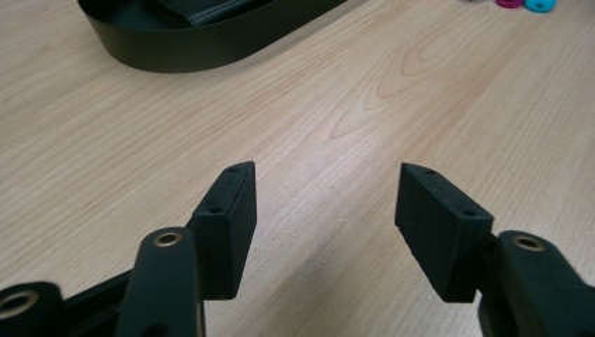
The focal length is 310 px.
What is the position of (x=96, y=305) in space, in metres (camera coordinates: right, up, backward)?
(-0.042, -0.028, -0.062)

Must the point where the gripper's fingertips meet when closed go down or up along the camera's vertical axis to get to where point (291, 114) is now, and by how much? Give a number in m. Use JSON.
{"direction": "up", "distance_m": 0.040}

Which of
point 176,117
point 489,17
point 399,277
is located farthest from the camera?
point 489,17

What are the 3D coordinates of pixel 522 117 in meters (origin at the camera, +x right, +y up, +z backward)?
(0.133, 0.031, -0.179)

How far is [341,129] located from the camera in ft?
0.576

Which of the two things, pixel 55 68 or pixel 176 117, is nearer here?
pixel 176 117

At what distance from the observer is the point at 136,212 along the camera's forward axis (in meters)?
0.146

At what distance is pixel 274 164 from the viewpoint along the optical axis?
16.2cm

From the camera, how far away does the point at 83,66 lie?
0.705 feet

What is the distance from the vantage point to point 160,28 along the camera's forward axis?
9.46 inches

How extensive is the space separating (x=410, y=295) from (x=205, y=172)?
112mm

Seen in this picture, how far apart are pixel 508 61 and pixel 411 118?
96 millimetres

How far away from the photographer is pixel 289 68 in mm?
210

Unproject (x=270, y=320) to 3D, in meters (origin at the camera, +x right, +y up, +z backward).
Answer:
(-0.011, -0.059, -0.118)

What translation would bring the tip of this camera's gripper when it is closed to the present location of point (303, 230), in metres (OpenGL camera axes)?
(-0.007, -0.021, -0.026)

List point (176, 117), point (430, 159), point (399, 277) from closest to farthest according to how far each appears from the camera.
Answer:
point (399, 277) → point (430, 159) → point (176, 117)

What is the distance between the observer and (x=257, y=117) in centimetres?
18.3

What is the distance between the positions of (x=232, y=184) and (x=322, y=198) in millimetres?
71

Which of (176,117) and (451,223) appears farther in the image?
(176,117)

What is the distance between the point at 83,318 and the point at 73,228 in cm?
10.2

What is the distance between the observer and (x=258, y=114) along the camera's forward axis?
7.24 inches

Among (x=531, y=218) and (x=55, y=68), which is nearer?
(x=531, y=218)

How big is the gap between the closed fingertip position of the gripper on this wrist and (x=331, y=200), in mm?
36

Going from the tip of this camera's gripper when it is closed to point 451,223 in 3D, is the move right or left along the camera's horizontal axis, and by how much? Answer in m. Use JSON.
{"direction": "right", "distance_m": 0.026}

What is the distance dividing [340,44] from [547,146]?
14.6 centimetres

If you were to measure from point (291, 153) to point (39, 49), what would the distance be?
216 mm

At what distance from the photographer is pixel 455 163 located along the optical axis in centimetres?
16.0
